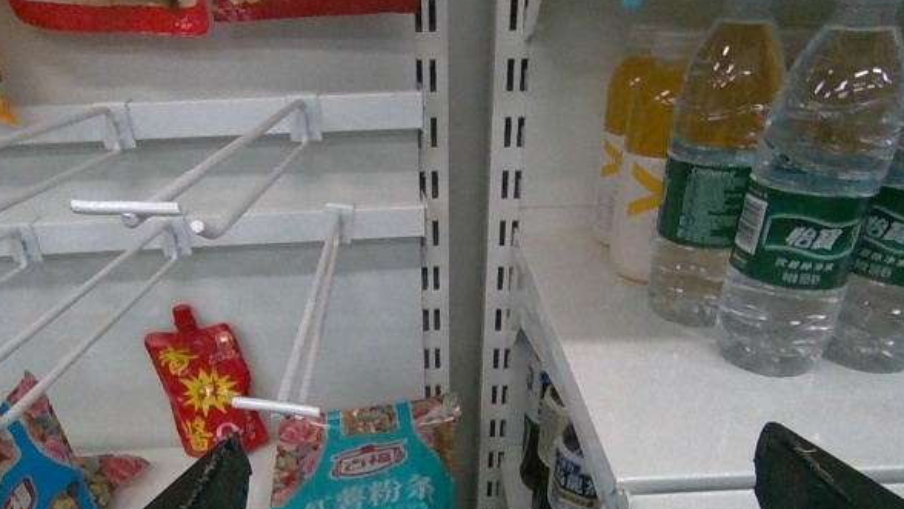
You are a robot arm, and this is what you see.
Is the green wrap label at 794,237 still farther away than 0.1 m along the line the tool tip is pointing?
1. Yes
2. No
1
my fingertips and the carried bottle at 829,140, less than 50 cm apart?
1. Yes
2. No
1
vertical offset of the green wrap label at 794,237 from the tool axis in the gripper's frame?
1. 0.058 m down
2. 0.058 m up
1
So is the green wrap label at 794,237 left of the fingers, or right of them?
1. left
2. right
2
